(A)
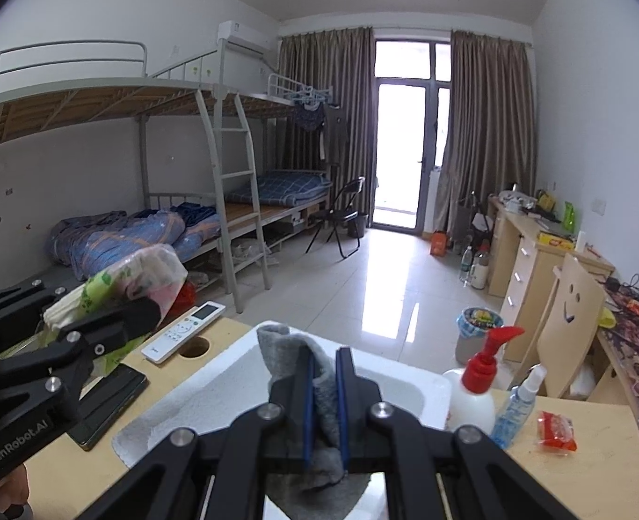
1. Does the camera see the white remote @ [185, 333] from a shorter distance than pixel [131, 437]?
no
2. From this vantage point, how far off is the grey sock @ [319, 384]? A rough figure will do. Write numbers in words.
ten centimetres
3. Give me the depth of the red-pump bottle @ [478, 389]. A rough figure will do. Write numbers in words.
eighteen centimetres
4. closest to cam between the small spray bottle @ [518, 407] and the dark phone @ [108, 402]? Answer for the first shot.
the small spray bottle
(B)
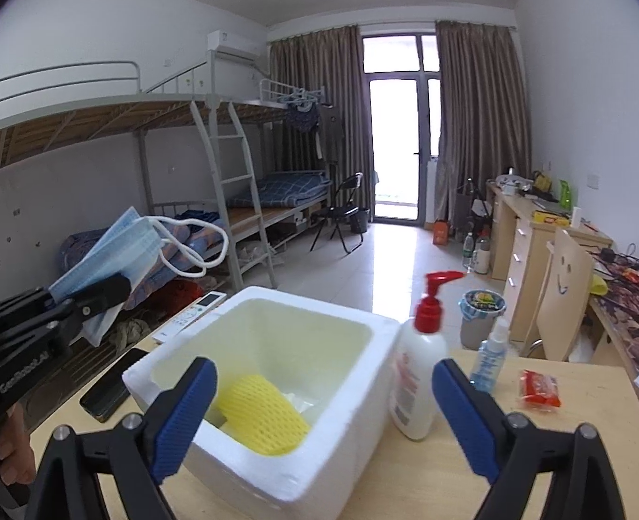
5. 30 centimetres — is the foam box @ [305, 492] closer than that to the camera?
yes
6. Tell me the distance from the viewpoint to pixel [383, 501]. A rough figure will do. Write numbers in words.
twenty-one centimetres
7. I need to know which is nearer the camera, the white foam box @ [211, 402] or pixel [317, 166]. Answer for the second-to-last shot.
the white foam box @ [211, 402]
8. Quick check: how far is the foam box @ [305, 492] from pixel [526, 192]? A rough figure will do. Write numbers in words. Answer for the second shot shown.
two hundred sixty-four centimetres
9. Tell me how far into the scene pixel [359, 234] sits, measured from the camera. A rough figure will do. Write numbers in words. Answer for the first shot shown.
three hundred twenty-two centimetres
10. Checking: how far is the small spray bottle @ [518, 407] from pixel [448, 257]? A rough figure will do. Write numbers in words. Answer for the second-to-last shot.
two hundred ninety-four centimetres
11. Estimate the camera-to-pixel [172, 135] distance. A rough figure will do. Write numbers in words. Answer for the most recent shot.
two hundred forty centimetres
